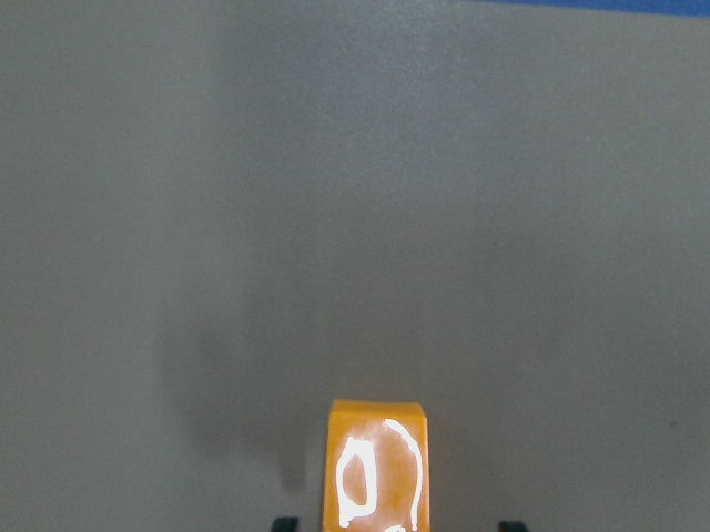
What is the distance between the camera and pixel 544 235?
185 millimetres

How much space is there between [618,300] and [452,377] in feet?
0.215

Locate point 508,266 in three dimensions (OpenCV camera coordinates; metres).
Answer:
(0.055, 0.001, 0.184)

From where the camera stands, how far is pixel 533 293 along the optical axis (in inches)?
7.24

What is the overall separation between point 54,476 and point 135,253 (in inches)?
3.33

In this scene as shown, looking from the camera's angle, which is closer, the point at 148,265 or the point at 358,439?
the point at 358,439

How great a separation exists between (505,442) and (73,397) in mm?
155

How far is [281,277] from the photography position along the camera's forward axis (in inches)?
7.29

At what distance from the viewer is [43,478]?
0.600 ft

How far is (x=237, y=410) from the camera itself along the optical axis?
183mm

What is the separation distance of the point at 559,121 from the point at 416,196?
5.9 cm

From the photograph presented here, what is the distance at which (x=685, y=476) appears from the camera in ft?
0.591

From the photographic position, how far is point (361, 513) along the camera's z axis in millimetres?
150

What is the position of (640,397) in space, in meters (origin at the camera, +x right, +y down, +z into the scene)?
(0.101, 0.047, 0.182)

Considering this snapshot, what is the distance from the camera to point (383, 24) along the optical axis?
0.620ft

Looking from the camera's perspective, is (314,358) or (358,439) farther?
(314,358)

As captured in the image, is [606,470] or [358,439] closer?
[358,439]

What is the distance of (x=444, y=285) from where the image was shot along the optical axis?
0.184 meters

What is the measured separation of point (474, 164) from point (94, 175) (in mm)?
139

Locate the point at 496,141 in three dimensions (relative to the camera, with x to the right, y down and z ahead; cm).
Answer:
(5.1, -4.5, 18.7)

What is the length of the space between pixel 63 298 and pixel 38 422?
0.045 meters
